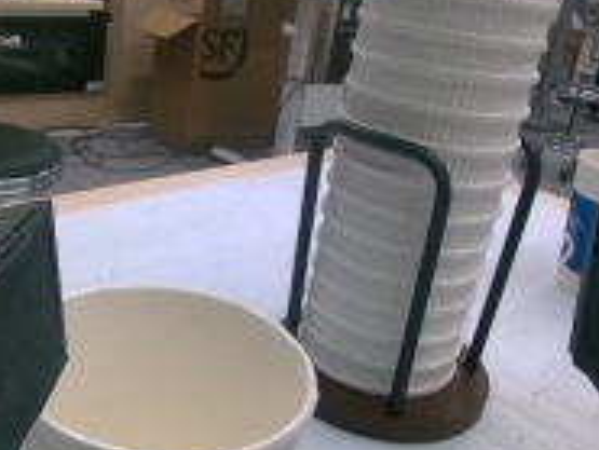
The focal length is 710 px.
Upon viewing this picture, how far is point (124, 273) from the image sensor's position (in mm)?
411

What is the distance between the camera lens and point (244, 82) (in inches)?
110.45

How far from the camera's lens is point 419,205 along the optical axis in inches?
11.24

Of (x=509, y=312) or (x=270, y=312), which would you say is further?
(x=509, y=312)

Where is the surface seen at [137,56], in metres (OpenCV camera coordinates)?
(-0.688, -0.712, 2.946)

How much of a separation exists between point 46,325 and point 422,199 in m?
0.210

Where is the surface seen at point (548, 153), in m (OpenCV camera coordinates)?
(1.251, -0.359, 3.635)

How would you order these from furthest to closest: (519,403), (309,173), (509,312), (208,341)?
1. (509,312)
2. (519,403)
3. (309,173)
4. (208,341)

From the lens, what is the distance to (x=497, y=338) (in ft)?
1.360

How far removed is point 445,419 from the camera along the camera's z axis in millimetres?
313

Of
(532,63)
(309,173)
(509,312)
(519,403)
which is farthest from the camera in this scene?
(509,312)

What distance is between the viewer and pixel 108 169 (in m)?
2.460

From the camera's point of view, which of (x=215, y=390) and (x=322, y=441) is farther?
(x=322, y=441)

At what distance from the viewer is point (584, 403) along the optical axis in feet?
1.192

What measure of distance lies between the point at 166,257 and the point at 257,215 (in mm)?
111

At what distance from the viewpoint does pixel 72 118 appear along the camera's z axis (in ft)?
9.295

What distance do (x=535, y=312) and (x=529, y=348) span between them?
5.0cm

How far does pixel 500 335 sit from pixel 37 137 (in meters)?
1.119

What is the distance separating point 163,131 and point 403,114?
2674mm

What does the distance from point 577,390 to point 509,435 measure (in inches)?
2.77

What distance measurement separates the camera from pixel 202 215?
51.8 cm

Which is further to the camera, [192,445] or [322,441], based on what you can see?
[322,441]

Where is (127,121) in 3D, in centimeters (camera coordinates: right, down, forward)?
(-74.9, -45.0, 302.3)
